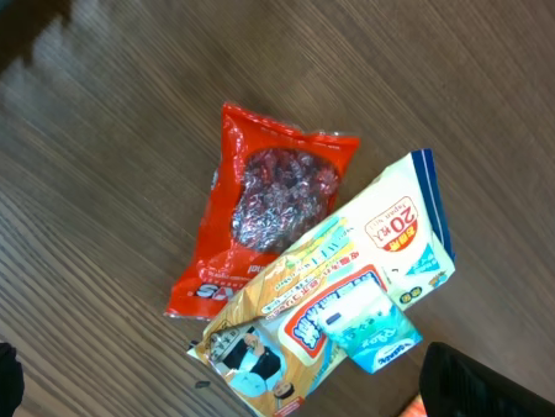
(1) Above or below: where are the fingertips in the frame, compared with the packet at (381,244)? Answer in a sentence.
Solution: In the frame, the fingertips are below the packet at (381,244).
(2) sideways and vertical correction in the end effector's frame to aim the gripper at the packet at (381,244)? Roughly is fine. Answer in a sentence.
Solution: It's 11 cm to the right and 7 cm down in the gripper's frame.
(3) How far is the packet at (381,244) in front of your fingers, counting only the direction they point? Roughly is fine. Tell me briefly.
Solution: It's 18 cm.
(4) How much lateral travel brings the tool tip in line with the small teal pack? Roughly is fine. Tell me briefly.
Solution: Just about 10 cm to the right.
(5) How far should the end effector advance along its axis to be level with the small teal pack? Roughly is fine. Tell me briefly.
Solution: The small teal pack is 16 cm ahead.
